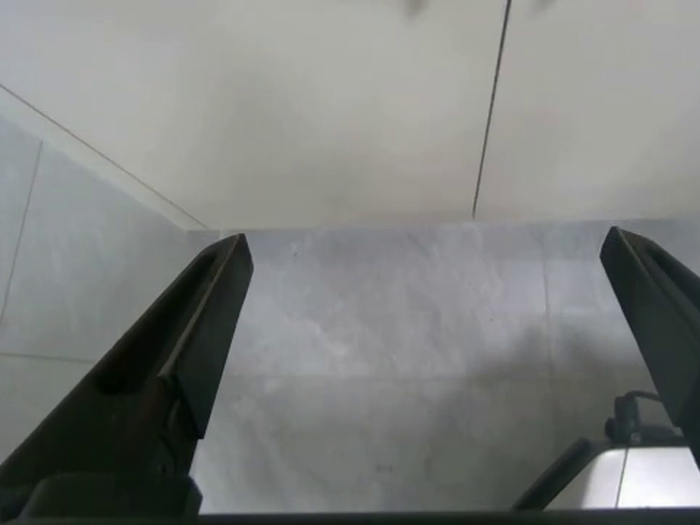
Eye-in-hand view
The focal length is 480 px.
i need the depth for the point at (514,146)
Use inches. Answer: Estimated at 17.9 inches.
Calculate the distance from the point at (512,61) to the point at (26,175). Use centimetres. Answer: 43.2 centimetres
